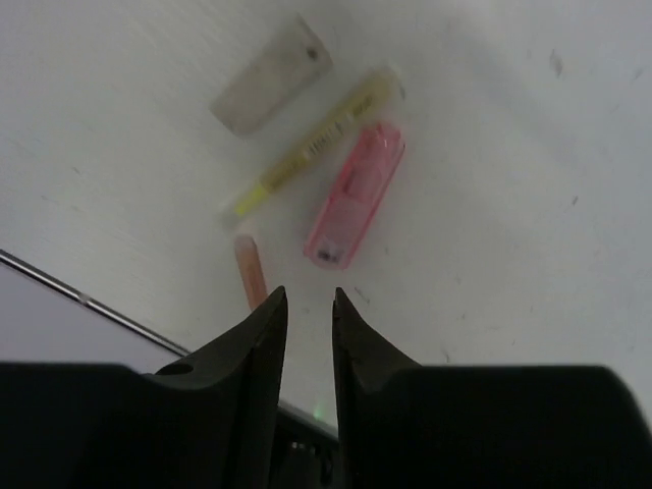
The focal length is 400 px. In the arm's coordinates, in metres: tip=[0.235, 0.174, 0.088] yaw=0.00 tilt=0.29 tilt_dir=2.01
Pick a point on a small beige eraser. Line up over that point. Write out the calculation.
Small beige eraser: at (295, 58)
Where the gripper would land: (331, 207)
Offset right in the image ≈ -0.015 m
Offset up in the image ≈ 0.070 m
Image right, in the arm's axes = (cos(yaw), sin(yaw)) = (cos(0.00), sin(0.00)) = (1.000, 0.000)
Image up, in the arm's axes = (-sin(yaw), cos(yaw)) = (0.000, 1.000)
Move = offset right × image right + offset up × image up = -0.015 × (1.000, 0.000) + 0.070 × (0.000, 1.000) = (-0.015, 0.070) m
Goal = tip + move = (0.235, 0.174) + (-0.015, 0.070) = (0.220, 0.244) m
Distance to move = √((-0.015)² + 0.070²) = 0.072 m
Lined up to begin with (within 0.02 m)? 0.072 ≥ 0.02, so no
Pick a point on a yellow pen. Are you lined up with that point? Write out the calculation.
Yellow pen: at (372, 94)
Where the gripper would land: (331, 207)
Offset right in the image ≈ 0.017 m
Offset up in the image ≈ 0.056 m
Image right, in the arm's axes = (cos(yaw), sin(yaw)) = (cos(0.00), sin(0.00)) = (1.000, 0.000)
Image up, in the arm's axes = (-sin(yaw), cos(yaw)) = (0.000, 1.000)
Move = offset right × image right + offset up × image up = 0.017 × (1.000, 0.000) + 0.056 × (0.000, 1.000) = (0.017, 0.056) m
Goal = tip + move = (0.235, 0.174) + (0.017, 0.056) = (0.252, 0.230) m
Distance to move = √(0.017² + 0.056²) = 0.059 m
Lined up (within 0.02 m)? 0.059 ≥ 0.02, so no
